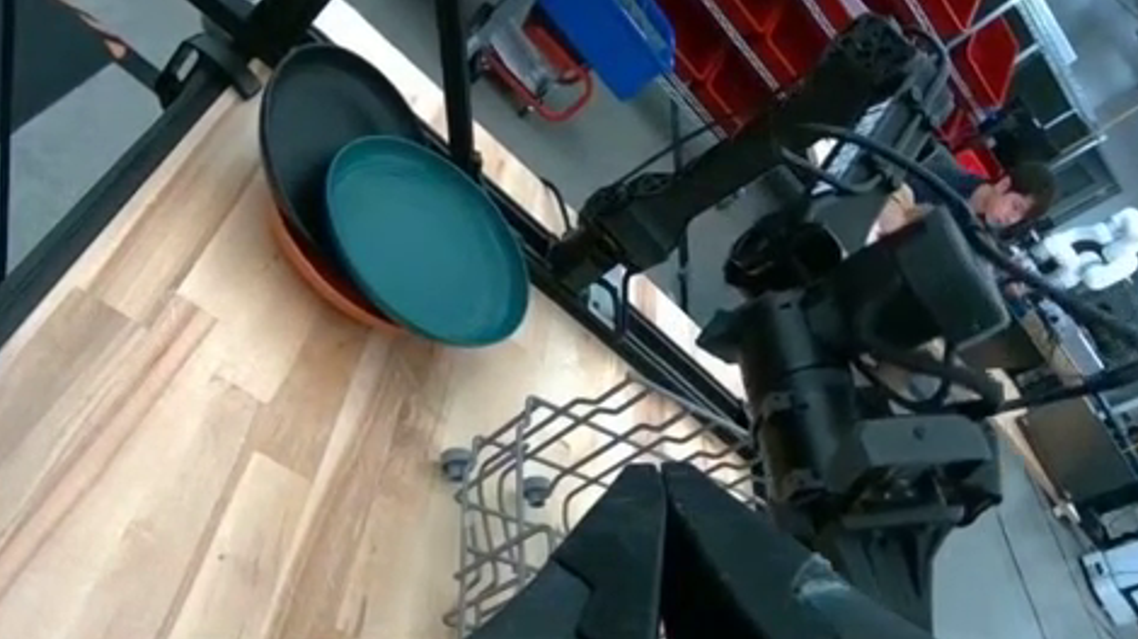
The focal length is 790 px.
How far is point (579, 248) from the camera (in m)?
0.805
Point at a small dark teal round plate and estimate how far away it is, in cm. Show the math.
Location: (429, 255)
Endpoints: (337, 156), (511, 331)
Size in pixels = sqrt((511 - 337)**2 + (331 - 156)**2) = 247 px
True size ~ 19.2 cm
Depth = focal length * true size / size in pixels = 790 * 19.2 / 247 = 61.4 cm
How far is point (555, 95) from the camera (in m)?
2.802
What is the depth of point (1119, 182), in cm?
469.5
